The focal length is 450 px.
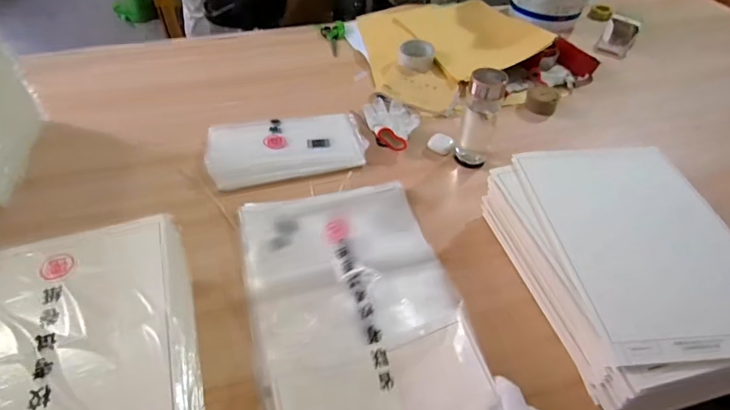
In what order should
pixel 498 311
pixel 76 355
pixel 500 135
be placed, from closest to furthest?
pixel 76 355, pixel 498 311, pixel 500 135

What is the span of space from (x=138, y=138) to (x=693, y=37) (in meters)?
1.853

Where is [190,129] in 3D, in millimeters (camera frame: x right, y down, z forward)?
(-430, -187, 1109)

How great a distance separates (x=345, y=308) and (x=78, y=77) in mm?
880

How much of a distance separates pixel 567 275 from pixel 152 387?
0.508 meters

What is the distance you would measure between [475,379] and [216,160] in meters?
0.610

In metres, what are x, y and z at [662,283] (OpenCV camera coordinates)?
(0.425, 0.112, 0.643)

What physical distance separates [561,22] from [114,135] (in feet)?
4.148

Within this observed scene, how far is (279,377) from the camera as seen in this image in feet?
1.801

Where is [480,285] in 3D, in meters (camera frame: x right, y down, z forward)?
(0.185, 0.129, 0.723)

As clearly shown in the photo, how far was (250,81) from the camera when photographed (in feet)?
3.923

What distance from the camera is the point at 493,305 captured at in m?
0.706

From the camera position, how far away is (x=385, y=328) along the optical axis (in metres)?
0.592

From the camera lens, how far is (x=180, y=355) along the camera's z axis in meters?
0.488

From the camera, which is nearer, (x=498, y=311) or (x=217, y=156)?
(x=498, y=311)

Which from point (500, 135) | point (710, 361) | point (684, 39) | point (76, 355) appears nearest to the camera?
point (76, 355)

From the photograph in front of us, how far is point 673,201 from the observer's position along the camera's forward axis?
2.204ft

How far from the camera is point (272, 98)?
1186mm

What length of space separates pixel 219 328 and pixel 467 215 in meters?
0.460

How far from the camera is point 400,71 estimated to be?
3.611ft

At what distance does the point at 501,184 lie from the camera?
73.3cm

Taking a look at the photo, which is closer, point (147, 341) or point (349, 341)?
point (147, 341)
